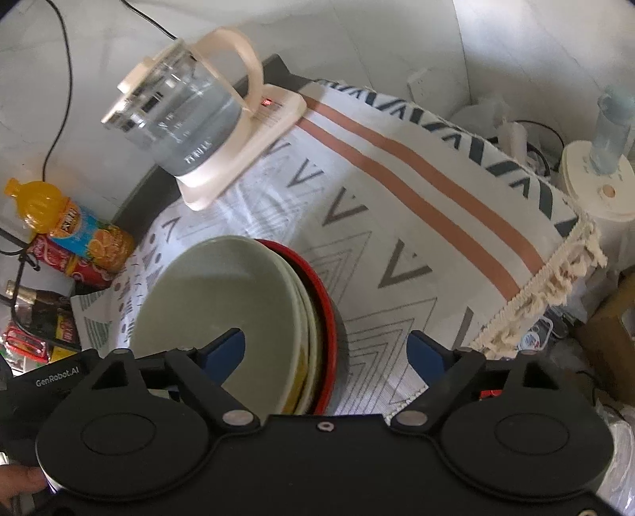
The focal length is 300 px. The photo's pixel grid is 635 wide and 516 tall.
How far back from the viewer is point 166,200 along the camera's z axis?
452 millimetres

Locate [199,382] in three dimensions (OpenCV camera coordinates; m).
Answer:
(-0.033, 0.032, 0.068)

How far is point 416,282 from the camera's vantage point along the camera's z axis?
22.6 cm

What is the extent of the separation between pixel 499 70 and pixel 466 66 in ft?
0.427

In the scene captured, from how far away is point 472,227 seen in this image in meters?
0.222

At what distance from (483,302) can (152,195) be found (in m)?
0.537

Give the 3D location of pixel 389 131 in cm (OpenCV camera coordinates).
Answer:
(7.0, -14.4, 30.0)

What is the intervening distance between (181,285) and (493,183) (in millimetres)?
268

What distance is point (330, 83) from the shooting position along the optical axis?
0.395 metres

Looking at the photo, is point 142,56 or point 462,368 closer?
point 462,368

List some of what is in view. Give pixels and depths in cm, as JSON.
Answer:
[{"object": "pale green bowl", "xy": [214, 301], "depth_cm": 19.2}]

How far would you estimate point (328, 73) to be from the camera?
541mm

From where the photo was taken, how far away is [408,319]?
21.8cm

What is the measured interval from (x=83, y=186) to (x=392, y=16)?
0.751 m

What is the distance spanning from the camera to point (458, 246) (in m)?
0.222

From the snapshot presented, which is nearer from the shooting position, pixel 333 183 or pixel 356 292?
pixel 356 292

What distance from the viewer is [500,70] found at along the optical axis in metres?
0.627

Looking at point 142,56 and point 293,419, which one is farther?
point 142,56
